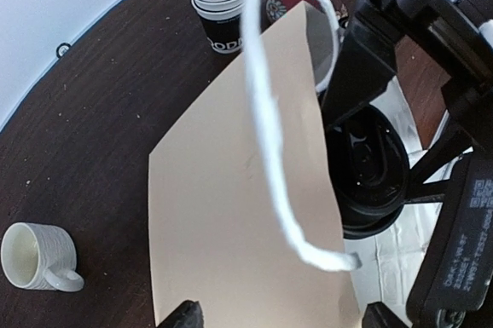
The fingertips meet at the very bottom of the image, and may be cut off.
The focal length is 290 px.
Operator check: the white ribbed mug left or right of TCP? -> left
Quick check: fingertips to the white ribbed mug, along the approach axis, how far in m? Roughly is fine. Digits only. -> 0.15
